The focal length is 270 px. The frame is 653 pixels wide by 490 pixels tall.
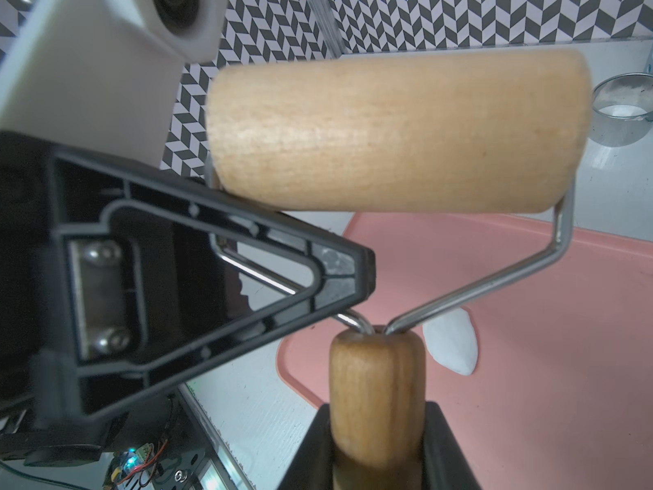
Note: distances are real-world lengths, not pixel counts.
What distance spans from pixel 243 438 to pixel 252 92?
371 mm

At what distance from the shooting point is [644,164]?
0.265 metres

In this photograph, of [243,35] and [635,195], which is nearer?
[635,195]

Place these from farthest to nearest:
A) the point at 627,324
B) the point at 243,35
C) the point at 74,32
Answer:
1. the point at 243,35
2. the point at 627,324
3. the point at 74,32

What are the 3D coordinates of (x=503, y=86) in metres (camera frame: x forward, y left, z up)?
(0.052, -0.035, 0.029)

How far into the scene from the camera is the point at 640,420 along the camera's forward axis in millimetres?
179

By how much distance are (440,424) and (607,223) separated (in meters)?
0.323

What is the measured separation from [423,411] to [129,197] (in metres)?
0.092

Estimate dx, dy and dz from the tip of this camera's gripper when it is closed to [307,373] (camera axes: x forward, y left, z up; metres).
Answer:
(0.237, 0.036, -0.091)

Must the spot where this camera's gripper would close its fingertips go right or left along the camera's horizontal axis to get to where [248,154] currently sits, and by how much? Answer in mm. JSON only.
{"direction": "left", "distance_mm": 33}

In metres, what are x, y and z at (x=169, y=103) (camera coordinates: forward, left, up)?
(0.119, 0.061, 0.053)

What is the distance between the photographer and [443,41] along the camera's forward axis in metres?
0.534

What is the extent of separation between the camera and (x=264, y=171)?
67mm

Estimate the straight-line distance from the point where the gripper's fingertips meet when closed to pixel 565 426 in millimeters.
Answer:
225

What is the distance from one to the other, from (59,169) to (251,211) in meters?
0.045

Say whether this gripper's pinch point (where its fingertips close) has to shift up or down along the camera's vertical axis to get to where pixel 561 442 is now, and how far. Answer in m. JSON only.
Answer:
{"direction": "down", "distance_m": 0.094}

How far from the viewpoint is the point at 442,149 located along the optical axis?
5.5 cm

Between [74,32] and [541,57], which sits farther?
[74,32]

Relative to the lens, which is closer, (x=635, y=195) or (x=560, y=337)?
(x=560, y=337)

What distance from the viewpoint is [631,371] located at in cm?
19.3

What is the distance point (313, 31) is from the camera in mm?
715

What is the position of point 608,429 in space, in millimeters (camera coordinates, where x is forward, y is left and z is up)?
(185, -219, -134)

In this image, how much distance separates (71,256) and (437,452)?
0.103 meters

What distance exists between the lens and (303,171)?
64 millimetres

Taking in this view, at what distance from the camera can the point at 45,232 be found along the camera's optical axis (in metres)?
0.077

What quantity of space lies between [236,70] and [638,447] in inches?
12.85

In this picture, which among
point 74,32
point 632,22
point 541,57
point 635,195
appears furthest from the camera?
point 632,22
